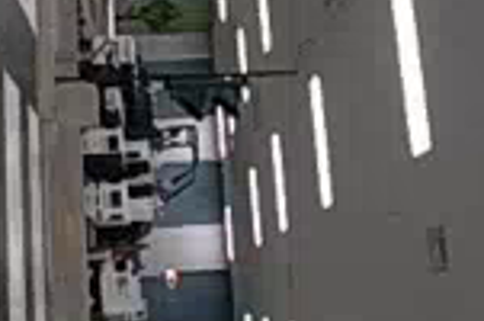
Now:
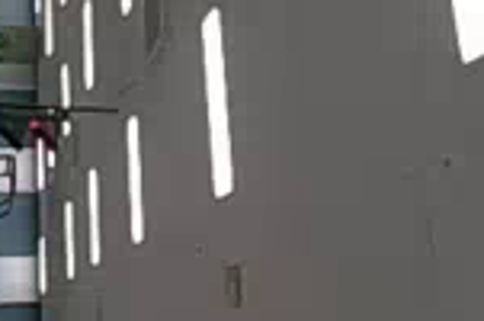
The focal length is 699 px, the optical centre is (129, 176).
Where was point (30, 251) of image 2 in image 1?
[216, 220]
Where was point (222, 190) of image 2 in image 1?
[419, 149]
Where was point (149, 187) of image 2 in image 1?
[336, 149]
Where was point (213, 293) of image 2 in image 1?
[414, 258]
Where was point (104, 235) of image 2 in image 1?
[291, 201]
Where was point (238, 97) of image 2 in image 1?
[434, 46]
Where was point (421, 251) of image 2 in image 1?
out of view
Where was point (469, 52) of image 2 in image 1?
out of view
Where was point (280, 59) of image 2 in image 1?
out of view
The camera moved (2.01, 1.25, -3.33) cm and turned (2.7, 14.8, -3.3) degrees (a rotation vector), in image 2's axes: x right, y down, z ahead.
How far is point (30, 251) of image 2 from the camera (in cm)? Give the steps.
Same point in image 1: (216, 220)
Lens distortion: small
Corrected for the turn = (216, 220) rotated by (-2.7, -14.8, 3.3) degrees = (31, 253)
Shift in y = 253 - 251 = 2 px, too small to triangulate
Estimated depth ~ 1411.0 cm
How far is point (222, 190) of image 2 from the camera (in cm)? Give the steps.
Same point in image 1: (419, 149)
Lens distortion: small
Corrected for the turn = (419, 149) rotated by (-2.7, -14.8, 3.3) degrees = (224, 193)
Shift in y = 193 - 190 = 3 px, too small to triangulate
Estimated depth ~ 452.4 cm
